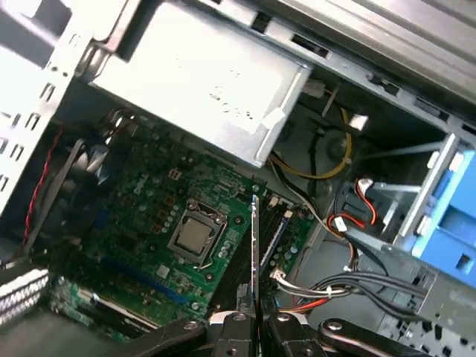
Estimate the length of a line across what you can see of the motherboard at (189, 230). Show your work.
Actual span ≈ 24.3 cm
Endpoints: (112, 335), (234, 171)
Span in pixels = √((234 − 112)² + (335 − 171)²) = 204 px
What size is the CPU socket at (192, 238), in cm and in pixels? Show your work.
Actual span ≈ 6.5 cm
Endpoints: (183, 257), (209, 208)
Span in pixels = √((209 − 183)² + (257 − 208)²) = 55 px
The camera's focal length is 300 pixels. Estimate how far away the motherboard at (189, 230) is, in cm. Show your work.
Depth = focal length × actual span / span in pixels = 300 × 24.3 / 204 = 35.7 cm
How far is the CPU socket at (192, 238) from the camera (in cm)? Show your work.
Depth = focal length × actual span / span in pixels = 300 × 6.5 / 55 = 35.5 cm
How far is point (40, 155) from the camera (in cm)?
19.7
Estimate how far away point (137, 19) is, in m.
0.198
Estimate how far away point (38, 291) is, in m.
0.327
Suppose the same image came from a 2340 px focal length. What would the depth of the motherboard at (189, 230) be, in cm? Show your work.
Depth = focal length × actual span / span in pixels = 2340 × 24.3 / 204 = 278.7 cm
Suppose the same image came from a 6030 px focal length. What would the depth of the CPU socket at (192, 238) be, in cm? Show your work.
Depth = focal length × actual span / span in pixels = 6030 × 6.5 / 55 = 712.6 cm
